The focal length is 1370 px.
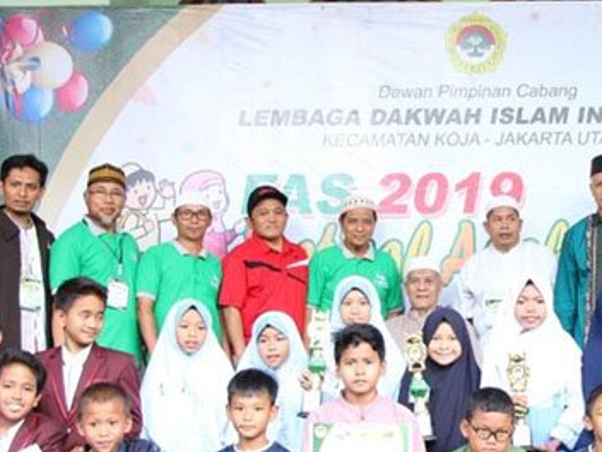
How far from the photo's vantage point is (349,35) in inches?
321

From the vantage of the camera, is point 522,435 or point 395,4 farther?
point 395,4

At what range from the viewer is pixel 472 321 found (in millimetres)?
7309

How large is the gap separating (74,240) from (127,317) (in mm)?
481

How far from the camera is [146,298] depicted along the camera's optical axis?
23.7 feet

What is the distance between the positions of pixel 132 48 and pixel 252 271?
170 centimetres

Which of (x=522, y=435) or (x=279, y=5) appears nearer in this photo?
(x=522, y=435)

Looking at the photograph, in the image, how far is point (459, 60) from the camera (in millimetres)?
8061

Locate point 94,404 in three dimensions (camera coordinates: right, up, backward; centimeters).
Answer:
(-84, -73, -572)

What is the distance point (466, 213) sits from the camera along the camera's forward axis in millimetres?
7951

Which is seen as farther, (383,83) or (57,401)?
(383,83)

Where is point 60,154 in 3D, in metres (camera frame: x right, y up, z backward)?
(-1.40, 0.41, -8.21)

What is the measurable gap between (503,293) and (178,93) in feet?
7.70

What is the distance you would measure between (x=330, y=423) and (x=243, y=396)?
15.3 inches

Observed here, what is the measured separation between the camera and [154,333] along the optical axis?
23.7 feet

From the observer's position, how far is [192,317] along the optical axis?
6500 mm

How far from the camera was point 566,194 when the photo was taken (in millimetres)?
7892

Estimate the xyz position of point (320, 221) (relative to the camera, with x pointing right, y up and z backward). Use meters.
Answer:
(0.12, 0.02, -8.06)

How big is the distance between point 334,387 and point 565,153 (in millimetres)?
2363

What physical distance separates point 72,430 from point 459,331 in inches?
70.2

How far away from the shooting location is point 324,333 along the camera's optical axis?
6246mm
